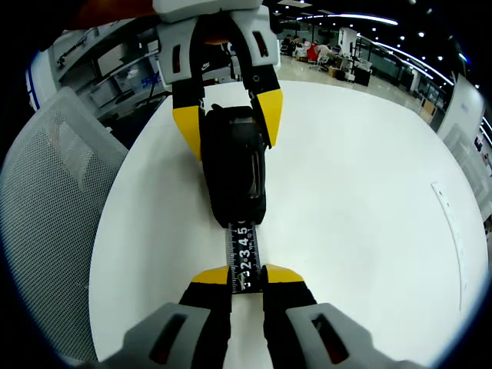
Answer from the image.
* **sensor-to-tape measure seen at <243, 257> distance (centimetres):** 12
